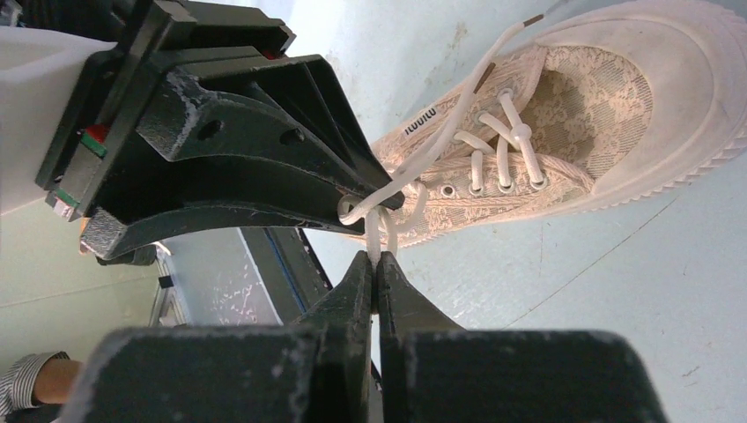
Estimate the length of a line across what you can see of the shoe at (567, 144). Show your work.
Actual size ≈ 8.8 cm
Opposite edges: (540, 34), (584, 210)
Size in the image = √((584 - 540)² + (210 - 34)²) = 181 px
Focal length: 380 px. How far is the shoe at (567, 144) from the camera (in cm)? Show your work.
Distance from the camera = focal length × actual size / size in the image = 380 × 8.8 / 181 = 18.5 cm
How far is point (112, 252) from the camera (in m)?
0.118
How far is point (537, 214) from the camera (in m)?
0.194
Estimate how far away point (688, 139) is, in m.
0.145
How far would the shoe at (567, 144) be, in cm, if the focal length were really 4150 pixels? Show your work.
Distance from the camera = focal length × actual size / size in the image = 4150 × 8.8 / 181 = 201.8 cm
